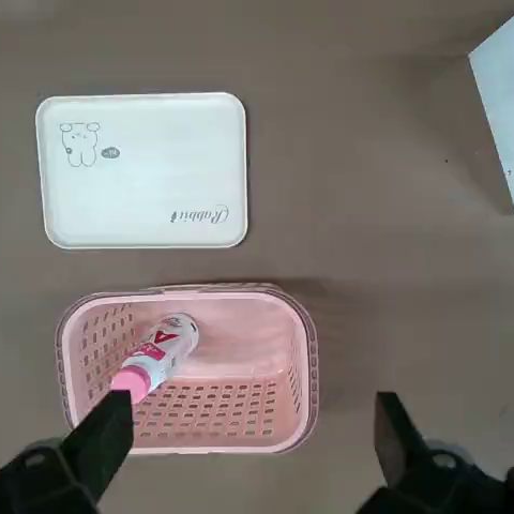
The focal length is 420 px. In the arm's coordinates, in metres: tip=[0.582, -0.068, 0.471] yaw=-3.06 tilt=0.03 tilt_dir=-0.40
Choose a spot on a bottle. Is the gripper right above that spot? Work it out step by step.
Bottle: at (167, 343)
Where the gripper would land: (285, 260)
Error right in the picture ≈ -0.147 m
Error up in the picture ≈ -0.092 m
Picture right, in the arm's axes = (cos(yaw), sin(yaw)) = (cos(-3.06), sin(-3.06)) = (-0.997, -0.082)
Picture up, in the arm's axes = (-sin(yaw), cos(yaw)) = (0.082, -0.997)
Move = error right × picture right + error up × picture up = -0.147 × (-0.997, -0.082) + (-0.092) × (0.082, -0.997) = (0.139, 0.104) m
New position = tip + move = (0.582, -0.068) + (0.139, 0.104) = (0.721, 0.036) m
Distance to move = √(0.139² + 0.104²) = 0.174 m
Lined up (within 0.02 m)? 0.174 ≥ 0.02, so no
